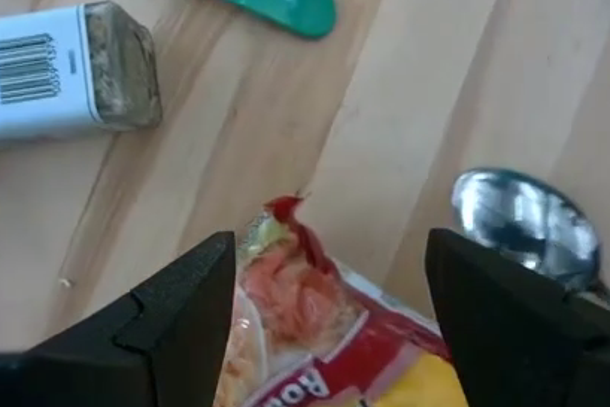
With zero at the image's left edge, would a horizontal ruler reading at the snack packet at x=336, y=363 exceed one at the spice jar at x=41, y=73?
yes
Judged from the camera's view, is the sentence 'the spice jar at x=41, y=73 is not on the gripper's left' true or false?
false
